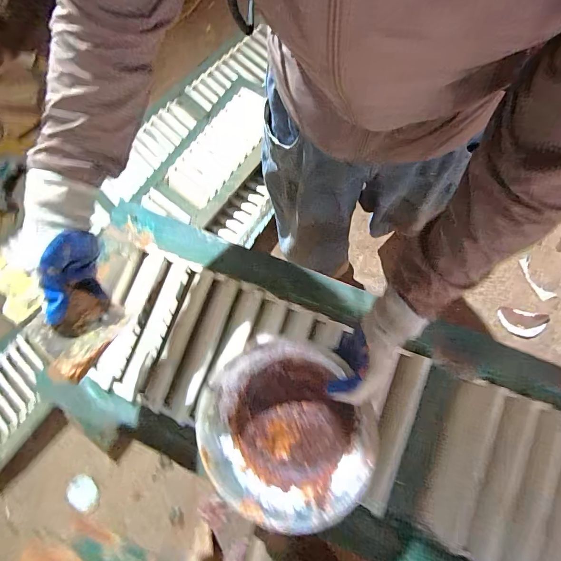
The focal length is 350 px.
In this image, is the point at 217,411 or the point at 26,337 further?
the point at 26,337

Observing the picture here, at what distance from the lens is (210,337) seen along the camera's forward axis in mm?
527

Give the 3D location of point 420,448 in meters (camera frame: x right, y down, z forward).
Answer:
(0.197, 0.236, 0.496)

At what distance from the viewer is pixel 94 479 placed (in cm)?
118.1

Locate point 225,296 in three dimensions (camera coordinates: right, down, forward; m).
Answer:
(-0.085, 0.025, 0.538)

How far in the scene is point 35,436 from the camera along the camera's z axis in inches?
47.70

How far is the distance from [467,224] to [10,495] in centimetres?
151.8

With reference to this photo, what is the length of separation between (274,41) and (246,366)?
39.6 centimetres

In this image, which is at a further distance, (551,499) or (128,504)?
(128,504)

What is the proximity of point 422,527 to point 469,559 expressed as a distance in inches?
2.41

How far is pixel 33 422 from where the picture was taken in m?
1.144

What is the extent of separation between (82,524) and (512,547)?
0.587 metres

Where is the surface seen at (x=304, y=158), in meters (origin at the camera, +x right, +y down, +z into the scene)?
(0.034, -0.171, 0.492)

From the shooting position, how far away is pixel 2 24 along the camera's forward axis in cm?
175.2

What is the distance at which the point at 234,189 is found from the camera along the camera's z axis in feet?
4.044

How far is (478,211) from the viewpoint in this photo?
12.30 inches

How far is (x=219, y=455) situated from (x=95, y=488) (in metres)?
1.007

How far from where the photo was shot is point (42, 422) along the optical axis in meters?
1.201

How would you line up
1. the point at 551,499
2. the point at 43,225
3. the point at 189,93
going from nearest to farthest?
the point at 43,225
the point at 551,499
the point at 189,93

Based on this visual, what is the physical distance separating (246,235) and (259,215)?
8.5 centimetres

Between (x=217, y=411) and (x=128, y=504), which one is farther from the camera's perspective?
(x=128, y=504)

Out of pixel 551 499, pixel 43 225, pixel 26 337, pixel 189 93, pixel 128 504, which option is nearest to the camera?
pixel 43 225

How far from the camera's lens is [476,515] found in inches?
18.00
